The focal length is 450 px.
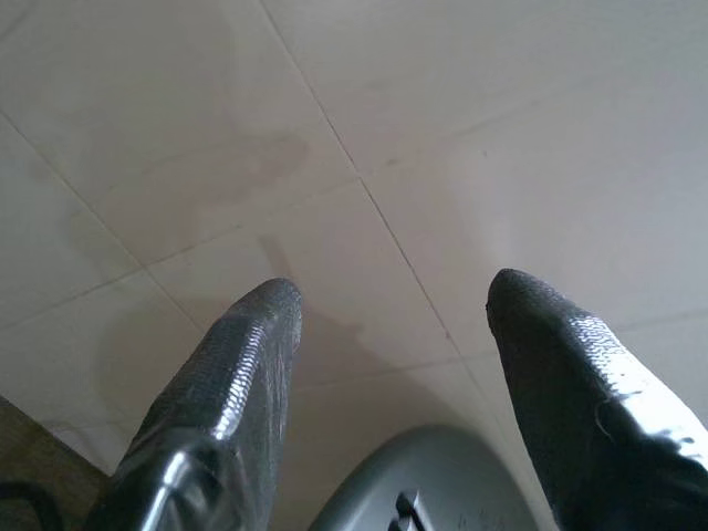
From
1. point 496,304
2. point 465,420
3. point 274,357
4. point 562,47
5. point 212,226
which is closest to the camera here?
point 274,357

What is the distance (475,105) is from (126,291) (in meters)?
0.422

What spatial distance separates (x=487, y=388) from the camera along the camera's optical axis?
1.517 ft

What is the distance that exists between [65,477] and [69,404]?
15.4 centimetres

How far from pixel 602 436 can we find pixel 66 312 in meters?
0.638

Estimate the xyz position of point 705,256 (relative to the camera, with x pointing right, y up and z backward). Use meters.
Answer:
(0.250, 0.001, -0.316)

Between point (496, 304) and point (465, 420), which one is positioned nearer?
point (496, 304)

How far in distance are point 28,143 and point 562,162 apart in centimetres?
44.1

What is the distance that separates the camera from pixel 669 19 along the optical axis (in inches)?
9.26

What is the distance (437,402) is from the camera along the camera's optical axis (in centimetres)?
49.5

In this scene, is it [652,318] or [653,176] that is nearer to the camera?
[653,176]

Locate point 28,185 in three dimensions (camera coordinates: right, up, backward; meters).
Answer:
(-0.315, 0.070, -0.429)

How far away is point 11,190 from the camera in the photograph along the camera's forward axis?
43.9cm

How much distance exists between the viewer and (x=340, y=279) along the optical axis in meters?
0.416

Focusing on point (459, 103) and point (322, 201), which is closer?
point (459, 103)

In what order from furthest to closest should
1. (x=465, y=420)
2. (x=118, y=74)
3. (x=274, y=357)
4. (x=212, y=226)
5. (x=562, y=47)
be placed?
(x=465, y=420) > (x=212, y=226) > (x=118, y=74) > (x=562, y=47) > (x=274, y=357)

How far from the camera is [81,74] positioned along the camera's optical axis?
339 millimetres

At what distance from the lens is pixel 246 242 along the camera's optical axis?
0.412 m

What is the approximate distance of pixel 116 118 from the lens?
1.174 feet

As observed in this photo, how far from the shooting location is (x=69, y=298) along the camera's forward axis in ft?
1.765

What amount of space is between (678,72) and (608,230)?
0.110 meters

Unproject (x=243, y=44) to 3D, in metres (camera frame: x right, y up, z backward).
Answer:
(-0.074, 0.142, -0.296)

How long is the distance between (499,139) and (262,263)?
0.786 feet
